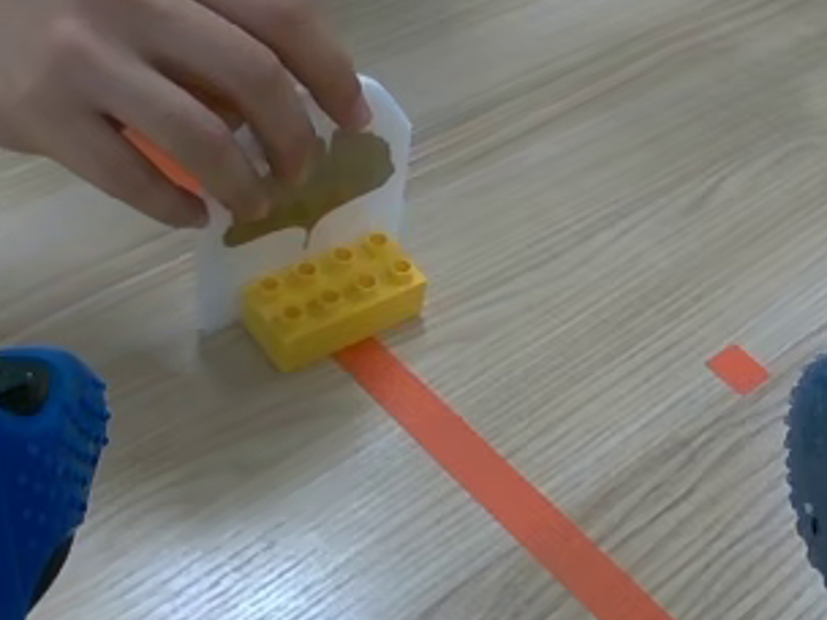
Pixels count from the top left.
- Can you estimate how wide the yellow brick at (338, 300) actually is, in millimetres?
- Roughly 35 millimetres
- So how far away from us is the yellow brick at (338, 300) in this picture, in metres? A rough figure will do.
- Roughly 0.39 metres
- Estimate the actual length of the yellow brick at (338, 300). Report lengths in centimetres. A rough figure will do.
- Roughly 7 centimetres
